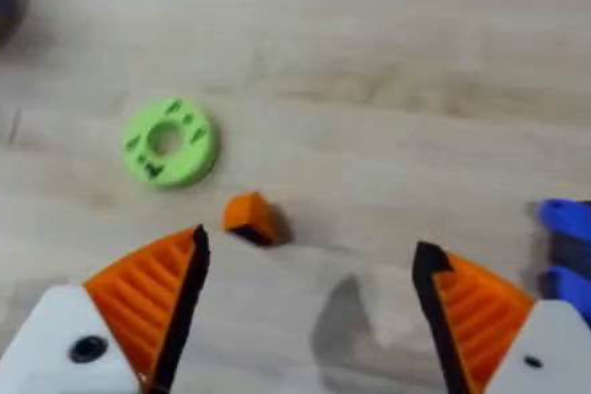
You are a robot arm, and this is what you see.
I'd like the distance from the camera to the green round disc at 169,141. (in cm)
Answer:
46.1
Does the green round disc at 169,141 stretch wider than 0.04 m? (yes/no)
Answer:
yes
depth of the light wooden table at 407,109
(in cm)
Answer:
42.6
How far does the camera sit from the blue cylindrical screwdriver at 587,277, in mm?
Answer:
333
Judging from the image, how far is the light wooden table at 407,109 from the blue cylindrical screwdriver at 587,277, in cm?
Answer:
19.5
